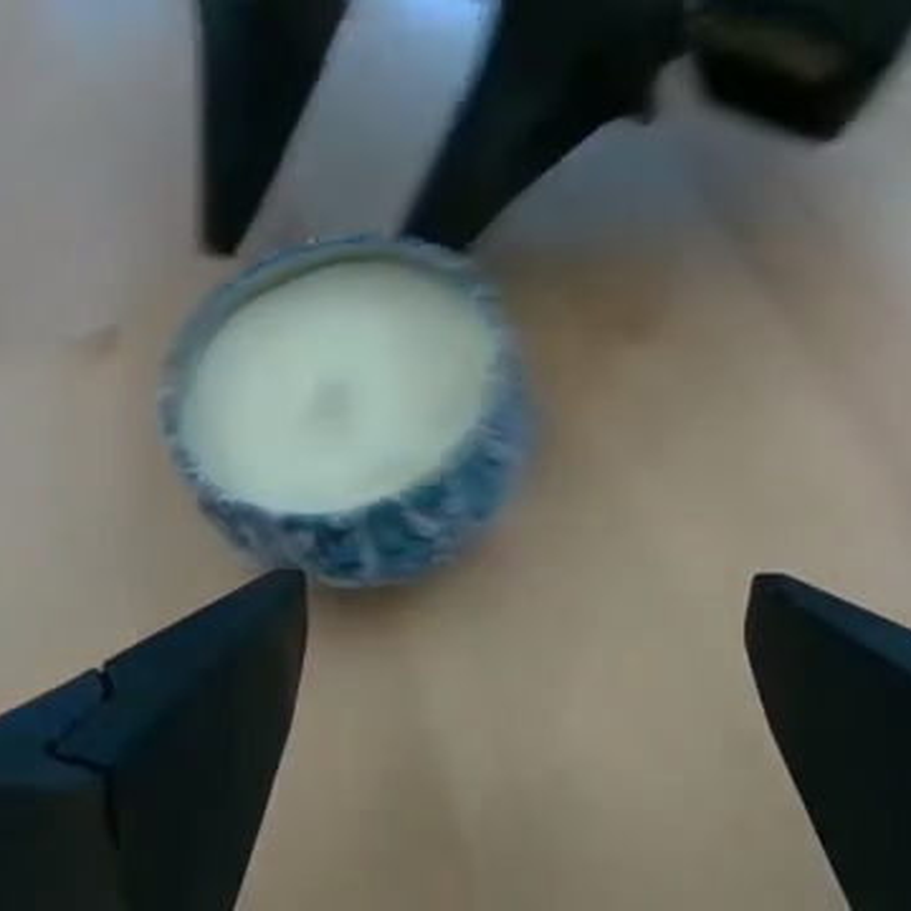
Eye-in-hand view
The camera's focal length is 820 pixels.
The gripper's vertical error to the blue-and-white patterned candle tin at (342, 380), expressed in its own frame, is 0.8 inches up.
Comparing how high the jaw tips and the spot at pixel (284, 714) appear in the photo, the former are higher.
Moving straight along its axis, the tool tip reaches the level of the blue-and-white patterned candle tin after 1.5 inches.
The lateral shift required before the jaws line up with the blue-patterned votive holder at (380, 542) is 0.8 inches to the left.
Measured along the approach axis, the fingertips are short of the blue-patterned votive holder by 0.8 inches.
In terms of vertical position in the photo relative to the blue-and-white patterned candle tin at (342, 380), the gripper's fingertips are further down.
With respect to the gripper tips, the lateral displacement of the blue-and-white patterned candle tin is 1.1 inches to the left.
